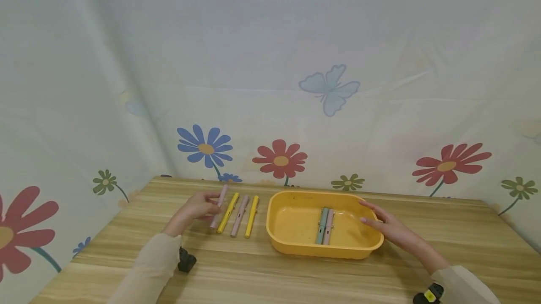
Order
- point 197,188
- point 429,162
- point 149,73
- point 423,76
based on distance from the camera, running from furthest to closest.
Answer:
point 197,188
point 429,162
point 149,73
point 423,76

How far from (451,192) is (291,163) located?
18.63 inches

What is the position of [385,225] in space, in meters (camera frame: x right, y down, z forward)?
(0.227, 0.165, 0.424)

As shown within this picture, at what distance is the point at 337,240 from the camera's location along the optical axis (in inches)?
20.02

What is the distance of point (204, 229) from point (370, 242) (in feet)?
1.285

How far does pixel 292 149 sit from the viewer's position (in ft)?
1.799

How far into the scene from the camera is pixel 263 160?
1.911 ft

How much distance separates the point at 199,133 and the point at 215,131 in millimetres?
43

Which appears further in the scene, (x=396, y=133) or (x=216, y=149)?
(x=216, y=149)

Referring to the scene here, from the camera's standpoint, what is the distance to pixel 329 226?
500mm

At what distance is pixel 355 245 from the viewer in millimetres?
484

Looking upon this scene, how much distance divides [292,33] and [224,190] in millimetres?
422

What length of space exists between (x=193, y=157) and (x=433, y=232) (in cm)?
65.5

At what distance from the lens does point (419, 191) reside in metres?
0.608

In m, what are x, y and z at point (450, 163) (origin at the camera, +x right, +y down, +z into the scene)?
(0.444, 0.030, 0.525)

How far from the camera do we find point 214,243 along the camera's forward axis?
0.463m

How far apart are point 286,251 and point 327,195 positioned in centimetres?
18.6

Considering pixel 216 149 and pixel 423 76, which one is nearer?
pixel 423 76

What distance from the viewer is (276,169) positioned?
602 millimetres

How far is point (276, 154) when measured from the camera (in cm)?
56.6

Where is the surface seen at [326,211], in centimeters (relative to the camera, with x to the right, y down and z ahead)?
(13.3, 16.8, 53.8)

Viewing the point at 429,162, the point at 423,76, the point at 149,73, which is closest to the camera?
the point at 423,76
